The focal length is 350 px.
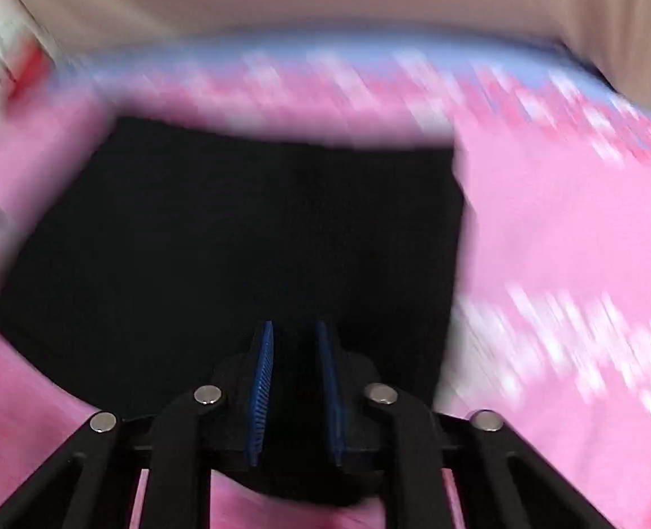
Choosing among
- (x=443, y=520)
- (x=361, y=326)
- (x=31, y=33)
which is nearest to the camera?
(x=443, y=520)

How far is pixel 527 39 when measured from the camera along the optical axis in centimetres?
33.1

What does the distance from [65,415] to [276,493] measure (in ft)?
0.394

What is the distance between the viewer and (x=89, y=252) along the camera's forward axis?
20.0 cm

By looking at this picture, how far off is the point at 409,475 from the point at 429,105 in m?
0.318

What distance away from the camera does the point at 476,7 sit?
31.4 cm

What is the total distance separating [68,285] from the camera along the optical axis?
0.186 m

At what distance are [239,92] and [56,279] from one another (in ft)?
0.910

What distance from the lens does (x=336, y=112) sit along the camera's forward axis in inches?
11.75

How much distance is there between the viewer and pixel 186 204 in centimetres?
20.8

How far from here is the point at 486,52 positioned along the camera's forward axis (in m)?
0.368

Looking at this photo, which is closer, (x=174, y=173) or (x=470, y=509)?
(x=470, y=509)

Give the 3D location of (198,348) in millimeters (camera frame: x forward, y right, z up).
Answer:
(156, -59, -41)

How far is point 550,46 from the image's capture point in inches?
12.72

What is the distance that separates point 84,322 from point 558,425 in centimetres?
26.0

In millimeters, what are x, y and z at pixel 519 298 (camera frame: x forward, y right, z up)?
(171, 107, -20)

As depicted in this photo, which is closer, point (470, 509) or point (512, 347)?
point (470, 509)

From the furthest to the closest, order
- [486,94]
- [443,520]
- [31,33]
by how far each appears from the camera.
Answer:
[31,33], [486,94], [443,520]

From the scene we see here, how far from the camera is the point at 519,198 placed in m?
0.215

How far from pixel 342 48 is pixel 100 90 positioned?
397mm

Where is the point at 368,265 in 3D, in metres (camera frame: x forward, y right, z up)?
(0.165, 0.020, -0.001)

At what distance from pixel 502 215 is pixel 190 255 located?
0.639ft

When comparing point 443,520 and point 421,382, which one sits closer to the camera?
point 443,520
